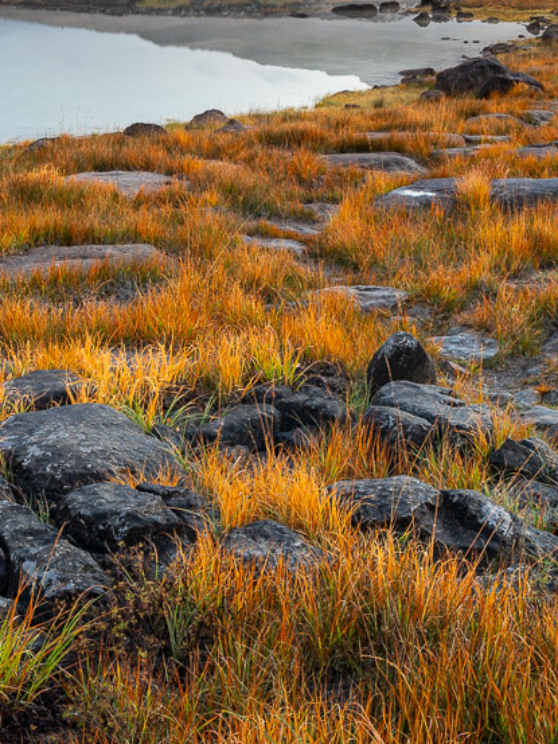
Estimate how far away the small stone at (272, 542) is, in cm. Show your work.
Opposite edges: (221, 543), (323, 554)
Actual span: about 32.8 cm
Apparent span = sqrt((323 - 221)^2 + (554 - 543)^2) = 103 px
Focal length: about 880 px
Distance from the camera = focal length * actual span / apparent span = 880 * 32.8 / 103 = 280.2 cm
